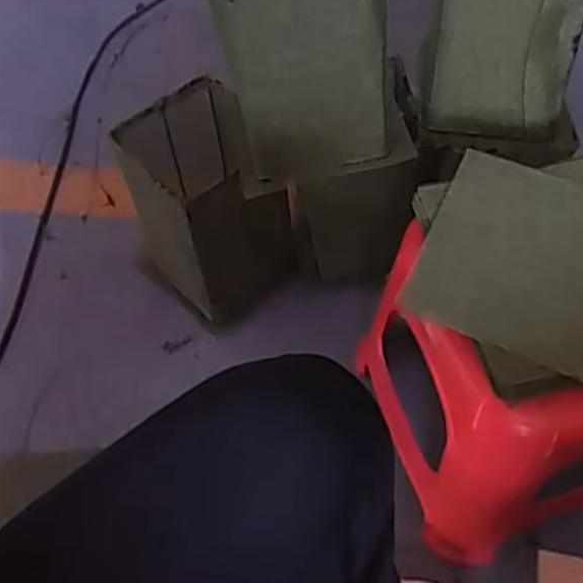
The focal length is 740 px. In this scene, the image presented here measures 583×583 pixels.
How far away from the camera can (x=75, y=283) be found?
1011 mm

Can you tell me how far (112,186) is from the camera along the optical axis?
1.098m

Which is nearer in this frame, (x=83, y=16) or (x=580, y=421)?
(x=580, y=421)

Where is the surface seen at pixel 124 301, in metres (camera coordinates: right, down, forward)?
(-0.215, 0.012, 0.991)

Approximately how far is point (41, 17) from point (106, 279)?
600 mm

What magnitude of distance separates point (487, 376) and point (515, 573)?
31.5 centimetres

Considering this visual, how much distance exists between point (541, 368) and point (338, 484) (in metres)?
0.235

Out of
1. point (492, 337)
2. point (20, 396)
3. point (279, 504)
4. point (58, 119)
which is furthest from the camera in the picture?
point (58, 119)

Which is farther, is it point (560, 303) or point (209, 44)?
point (209, 44)

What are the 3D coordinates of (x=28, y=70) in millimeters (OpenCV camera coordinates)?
(-440, -373, 1265)

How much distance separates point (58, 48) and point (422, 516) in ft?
3.231

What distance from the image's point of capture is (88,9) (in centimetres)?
131.6

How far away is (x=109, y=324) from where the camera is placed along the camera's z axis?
976 mm

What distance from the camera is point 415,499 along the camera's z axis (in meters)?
0.785

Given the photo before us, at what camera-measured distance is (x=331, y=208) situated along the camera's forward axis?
2.809 feet

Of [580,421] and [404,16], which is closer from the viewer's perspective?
[580,421]

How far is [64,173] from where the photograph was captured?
1.095 m

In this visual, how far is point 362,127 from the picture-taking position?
718mm

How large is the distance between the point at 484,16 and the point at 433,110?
12.4cm

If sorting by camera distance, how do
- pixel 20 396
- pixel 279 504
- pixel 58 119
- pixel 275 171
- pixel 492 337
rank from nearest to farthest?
pixel 279 504 → pixel 492 337 → pixel 275 171 → pixel 20 396 → pixel 58 119

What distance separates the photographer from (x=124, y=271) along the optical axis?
1008mm

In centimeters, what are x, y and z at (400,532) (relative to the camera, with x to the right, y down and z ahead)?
(11.7, 25.4, 80.0)

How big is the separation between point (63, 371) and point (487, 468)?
0.546 meters
